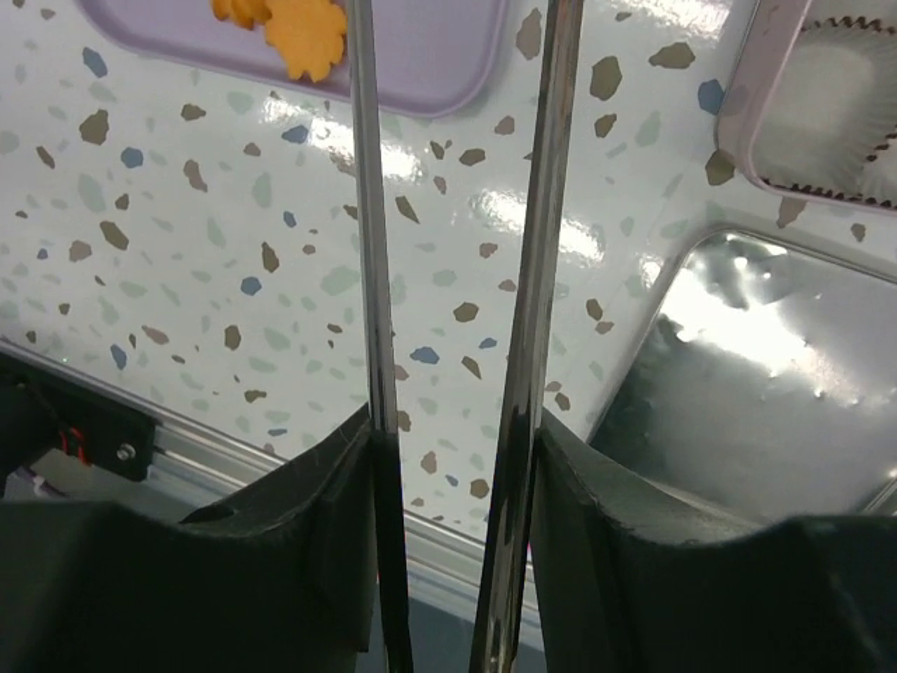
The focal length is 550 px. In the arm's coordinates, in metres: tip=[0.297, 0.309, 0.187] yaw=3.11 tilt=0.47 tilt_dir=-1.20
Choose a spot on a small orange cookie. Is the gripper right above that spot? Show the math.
Small orange cookie: pixel (306, 28)
Where the gripper would land: (519, 241)
Gap right in the image: about -0.103 m
Gap up in the image: about 0.104 m
Image right, in the arm's axes = (cos(yaw), sin(yaw)) = (cos(3.11), sin(3.11)) = (-1.000, 0.032)
Image up, in the arm's axes = (-sin(yaw), cos(yaw)) = (-0.032, -1.000)
Move = gap right * image right + gap up * image up = -0.103 * (-1.000, 0.032) + 0.104 * (-0.032, -1.000) = (0.100, -0.107) m
New position = tip + move = (0.297, 0.309) + (0.100, -0.107) = (0.397, 0.202) m
Distance to move = sqrt(0.100^2 + (-0.107)^2) = 0.146 m
Lined up (within 0.02 m)? 0.146 >= 0.02, so no
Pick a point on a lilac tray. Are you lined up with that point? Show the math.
Lilac tray: pixel (437, 45)
Where the gripper would land: (519, 241)
Gap right in the image: about -0.043 m
Gap up in the image: about 0.097 m
Image right, in the arm's axes = (cos(yaw), sin(yaw)) = (cos(3.11), sin(3.11)) = (-1.000, 0.032)
Image up, in the arm's axes = (-sin(yaw), cos(yaw)) = (-0.032, -1.000)
Move = gap right * image right + gap up * image up = -0.043 * (-1.000, 0.032) + 0.097 * (-0.032, -1.000) = (0.040, -0.098) m
New position = tip + move = (0.297, 0.309) + (0.040, -0.098) = (0.337, 0.211) m
Distance to move = sqrt(0.040^2 + (-0.098)^2) = 0.106 m
Lined up (within 0.02 m)? 0.106 >= 0.02, so no
